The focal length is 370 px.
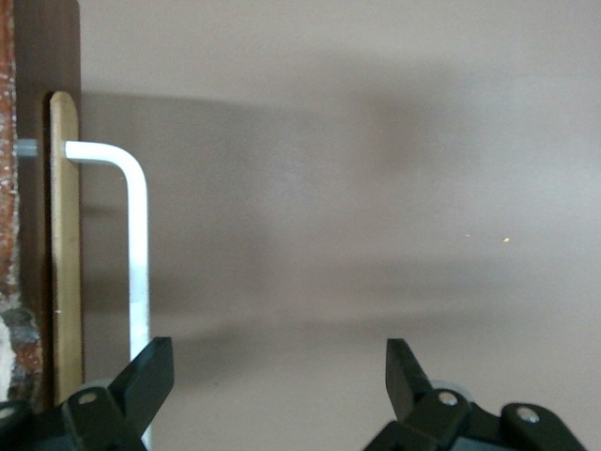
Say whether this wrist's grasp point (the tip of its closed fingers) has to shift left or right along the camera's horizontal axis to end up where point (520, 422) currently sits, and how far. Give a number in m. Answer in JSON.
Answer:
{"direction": "right", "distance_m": 0.069}

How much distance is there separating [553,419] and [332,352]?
0.776ft

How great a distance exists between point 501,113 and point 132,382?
0.394 metres

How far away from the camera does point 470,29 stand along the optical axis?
358 millimetres

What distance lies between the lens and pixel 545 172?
37.7 cm

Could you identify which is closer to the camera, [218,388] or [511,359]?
[218,388]

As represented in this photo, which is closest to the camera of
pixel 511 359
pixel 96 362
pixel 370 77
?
pixel 96 362

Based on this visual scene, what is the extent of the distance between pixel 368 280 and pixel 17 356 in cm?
26.1

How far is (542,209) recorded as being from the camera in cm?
37.5

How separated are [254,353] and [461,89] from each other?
0.316m

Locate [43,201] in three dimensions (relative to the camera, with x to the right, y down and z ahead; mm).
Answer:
(-94, -10, 130)

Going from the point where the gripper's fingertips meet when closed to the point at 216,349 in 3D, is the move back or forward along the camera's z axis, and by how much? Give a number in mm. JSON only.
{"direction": "forward", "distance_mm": 137}

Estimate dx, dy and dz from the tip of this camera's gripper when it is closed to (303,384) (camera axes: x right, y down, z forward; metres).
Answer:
(0.011, 0.074, 0.153)

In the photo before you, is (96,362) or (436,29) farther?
(436,29)

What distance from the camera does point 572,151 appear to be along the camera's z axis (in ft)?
1.262

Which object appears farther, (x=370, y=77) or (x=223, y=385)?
(x=370, y=77)

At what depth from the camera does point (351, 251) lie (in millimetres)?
329

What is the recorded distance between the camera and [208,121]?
0.988ft

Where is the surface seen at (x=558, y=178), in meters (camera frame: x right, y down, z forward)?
(0.269, -0.053, 0.380)

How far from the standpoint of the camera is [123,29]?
0.287 m

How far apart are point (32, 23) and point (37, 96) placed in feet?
0.083

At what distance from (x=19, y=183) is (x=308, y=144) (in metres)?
0.233

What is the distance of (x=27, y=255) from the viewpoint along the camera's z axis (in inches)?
4.78

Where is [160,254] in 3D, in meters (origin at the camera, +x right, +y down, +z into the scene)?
(-0.115, 0.020, 0.292)

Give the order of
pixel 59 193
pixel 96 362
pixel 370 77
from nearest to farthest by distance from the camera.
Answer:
pixel 59 193
pixel 96 362
pixel 370 77

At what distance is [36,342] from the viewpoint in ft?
0.416

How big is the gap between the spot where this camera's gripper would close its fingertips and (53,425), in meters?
0.087
